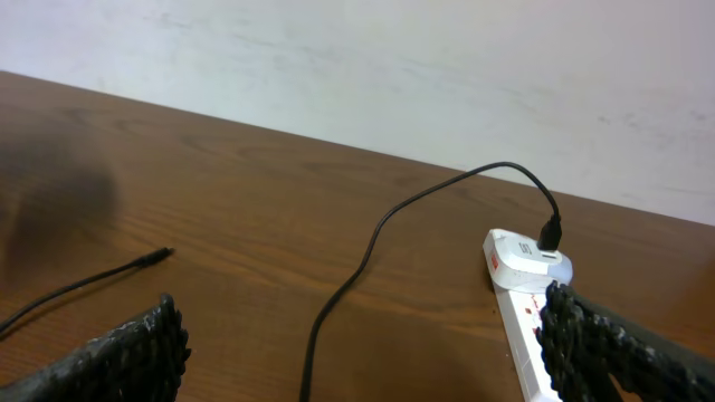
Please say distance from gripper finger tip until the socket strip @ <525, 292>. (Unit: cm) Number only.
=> 28.9
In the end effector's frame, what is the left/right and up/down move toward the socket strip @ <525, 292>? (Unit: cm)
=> right: 15.6, down: 14.4
